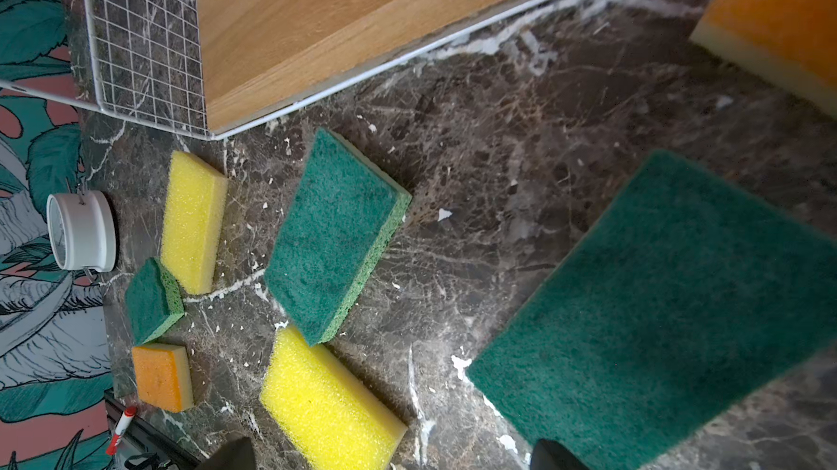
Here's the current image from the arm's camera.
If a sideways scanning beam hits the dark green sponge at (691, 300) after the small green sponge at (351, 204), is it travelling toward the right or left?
Right
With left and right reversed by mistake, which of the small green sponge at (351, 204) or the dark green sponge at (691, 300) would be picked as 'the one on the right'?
The small green sponge
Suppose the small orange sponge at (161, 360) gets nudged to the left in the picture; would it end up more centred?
No
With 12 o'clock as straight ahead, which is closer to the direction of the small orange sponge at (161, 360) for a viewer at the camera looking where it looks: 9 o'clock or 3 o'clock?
9 o'clock
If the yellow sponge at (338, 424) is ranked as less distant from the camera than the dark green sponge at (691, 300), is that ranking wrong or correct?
Wrong
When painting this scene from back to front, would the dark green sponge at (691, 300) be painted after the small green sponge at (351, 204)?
Yes
